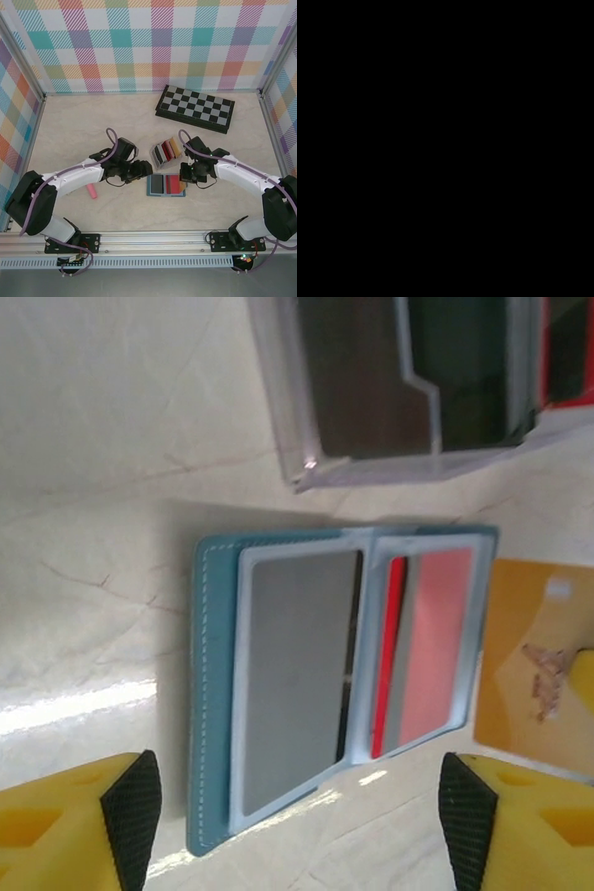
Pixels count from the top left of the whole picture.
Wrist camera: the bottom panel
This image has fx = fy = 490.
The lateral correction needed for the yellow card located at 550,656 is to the right.
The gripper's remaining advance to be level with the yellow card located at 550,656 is 98 millimeters.
